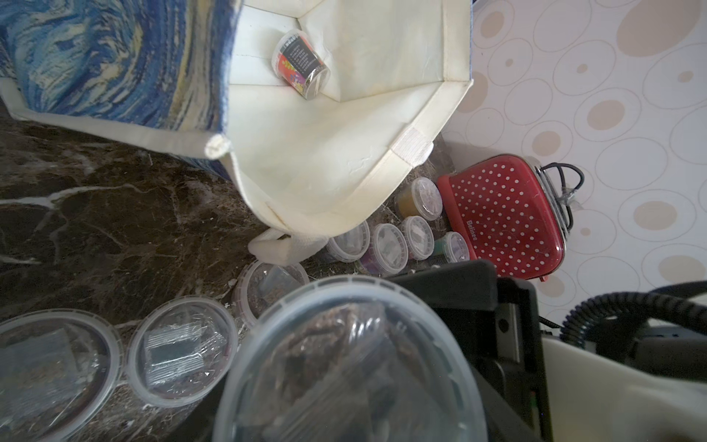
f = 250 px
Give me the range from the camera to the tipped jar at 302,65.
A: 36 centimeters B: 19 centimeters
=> A
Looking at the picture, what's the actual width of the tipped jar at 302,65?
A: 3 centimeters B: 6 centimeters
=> B
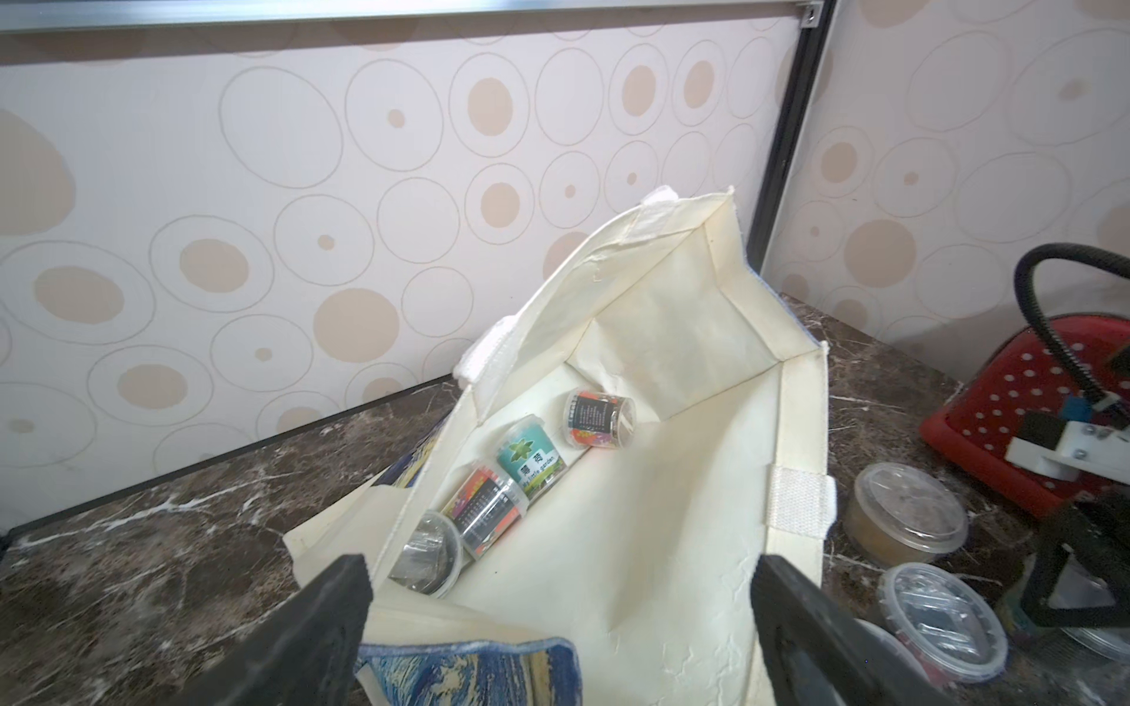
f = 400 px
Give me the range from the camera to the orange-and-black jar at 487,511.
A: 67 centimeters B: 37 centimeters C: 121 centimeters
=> B
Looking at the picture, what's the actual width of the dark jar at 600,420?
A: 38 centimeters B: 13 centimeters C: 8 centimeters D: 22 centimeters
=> C
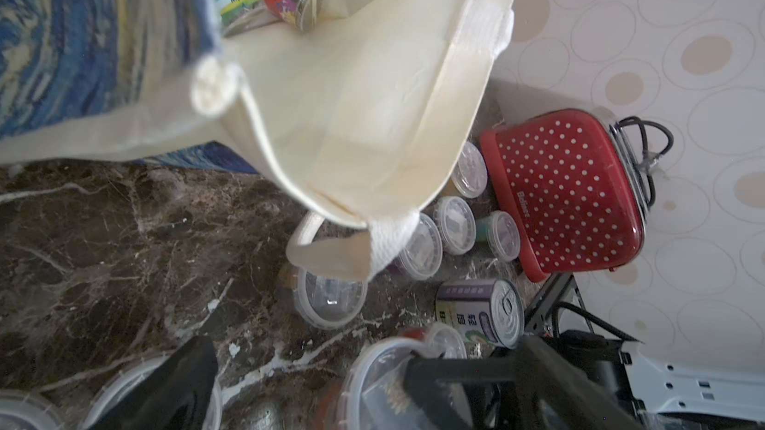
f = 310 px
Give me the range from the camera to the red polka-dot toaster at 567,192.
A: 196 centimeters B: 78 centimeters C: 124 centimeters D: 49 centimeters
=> D
